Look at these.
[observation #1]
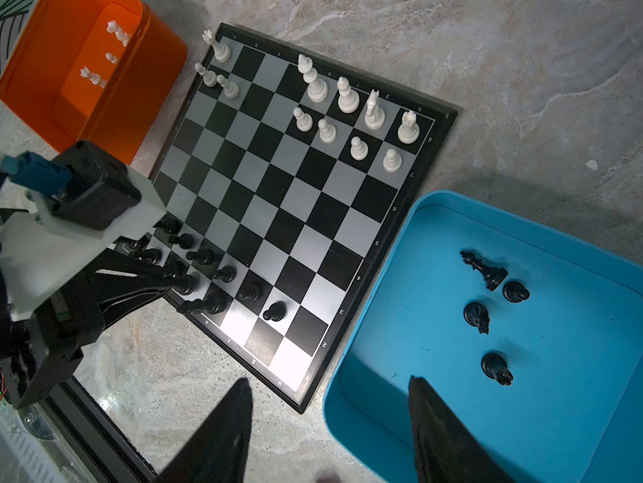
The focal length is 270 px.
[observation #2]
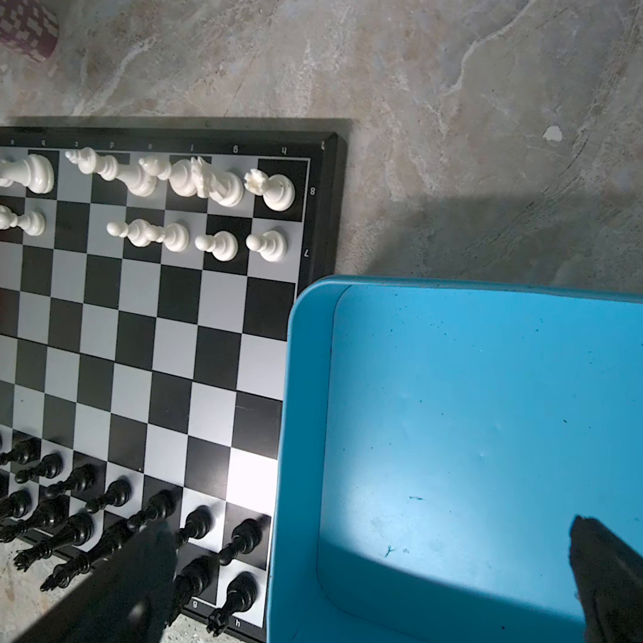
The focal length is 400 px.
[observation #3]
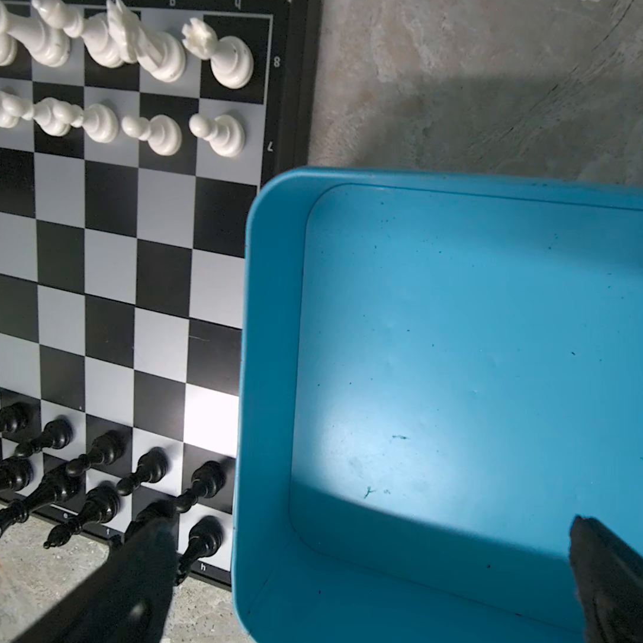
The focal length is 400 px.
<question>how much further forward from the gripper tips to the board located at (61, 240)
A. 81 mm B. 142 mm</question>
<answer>B</answer>
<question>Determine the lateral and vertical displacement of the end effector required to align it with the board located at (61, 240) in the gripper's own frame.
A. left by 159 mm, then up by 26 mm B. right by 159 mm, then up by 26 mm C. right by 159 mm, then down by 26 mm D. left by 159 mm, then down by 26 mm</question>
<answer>A</answer>
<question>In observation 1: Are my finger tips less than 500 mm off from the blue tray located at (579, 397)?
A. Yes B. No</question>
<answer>A</answer>
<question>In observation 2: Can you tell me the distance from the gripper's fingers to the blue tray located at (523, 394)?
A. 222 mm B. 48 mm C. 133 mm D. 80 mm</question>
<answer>C</answer>
